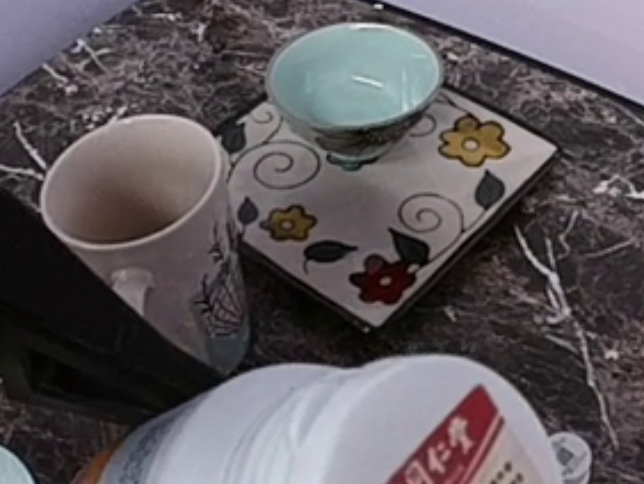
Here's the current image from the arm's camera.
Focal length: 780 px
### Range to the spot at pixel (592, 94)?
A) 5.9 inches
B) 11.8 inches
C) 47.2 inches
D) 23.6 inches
D) 23.6 inches

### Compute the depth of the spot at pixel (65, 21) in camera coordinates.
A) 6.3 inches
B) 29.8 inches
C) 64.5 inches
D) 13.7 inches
B) 29.8 inches

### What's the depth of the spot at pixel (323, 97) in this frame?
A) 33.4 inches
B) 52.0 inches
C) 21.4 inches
C) 21.4 inches

